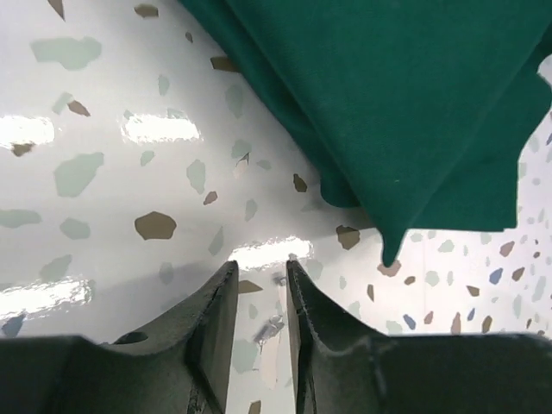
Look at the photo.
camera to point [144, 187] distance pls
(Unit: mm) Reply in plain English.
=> 161 millimetres from the camera.
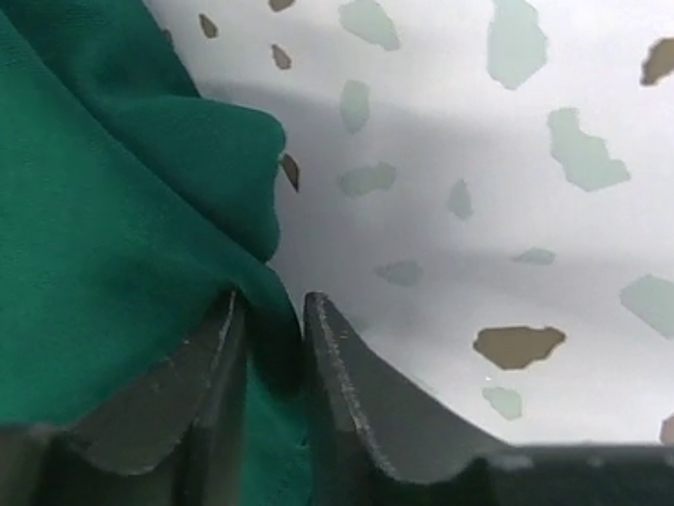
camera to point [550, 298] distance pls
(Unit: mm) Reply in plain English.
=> 159 millimetres from the camera.
